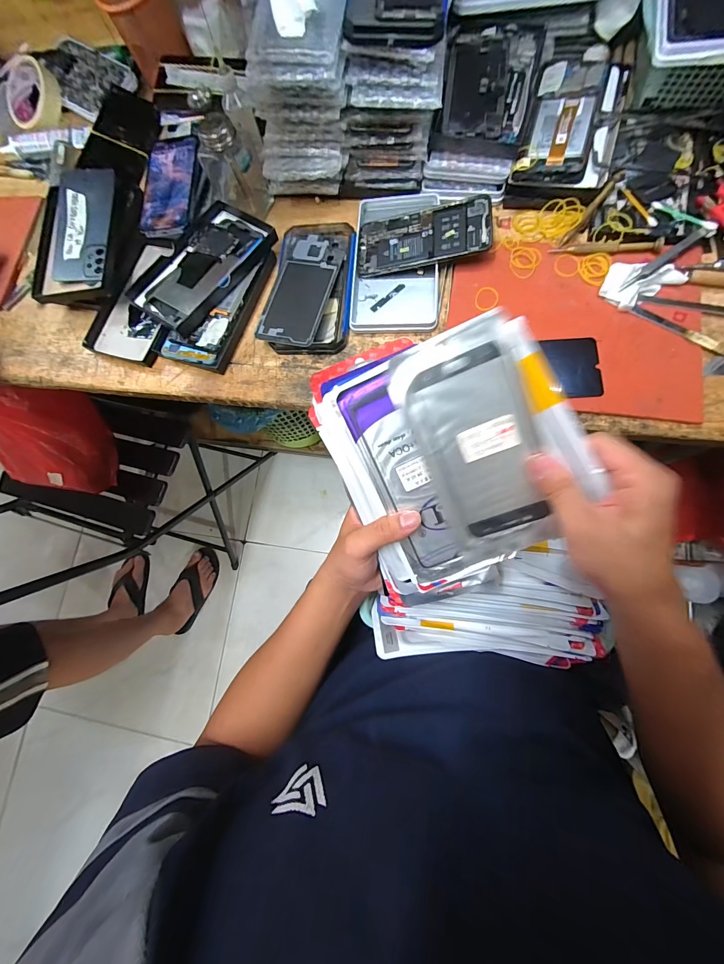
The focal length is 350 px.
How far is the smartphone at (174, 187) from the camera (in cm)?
45.2
